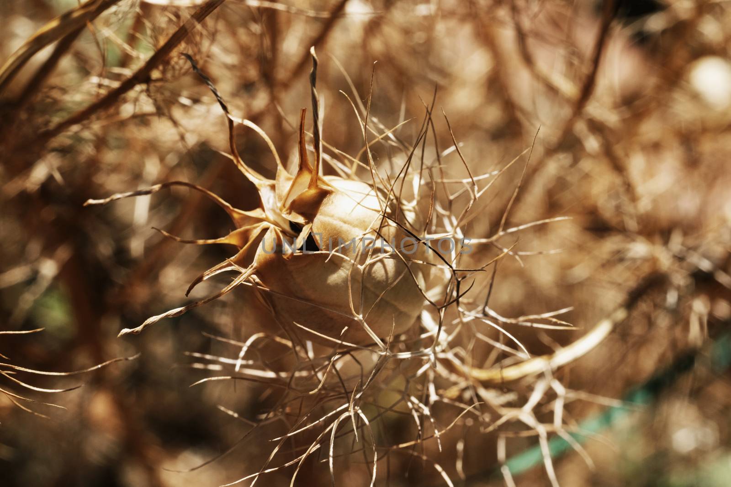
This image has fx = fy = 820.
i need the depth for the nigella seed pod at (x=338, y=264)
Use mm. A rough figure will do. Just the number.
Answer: 101
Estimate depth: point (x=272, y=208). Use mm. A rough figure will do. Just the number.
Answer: 102
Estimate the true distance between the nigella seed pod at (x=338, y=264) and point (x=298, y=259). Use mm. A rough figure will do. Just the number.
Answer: 6
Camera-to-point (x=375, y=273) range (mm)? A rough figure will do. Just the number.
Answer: 104
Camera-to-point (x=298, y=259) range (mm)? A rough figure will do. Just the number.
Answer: 98
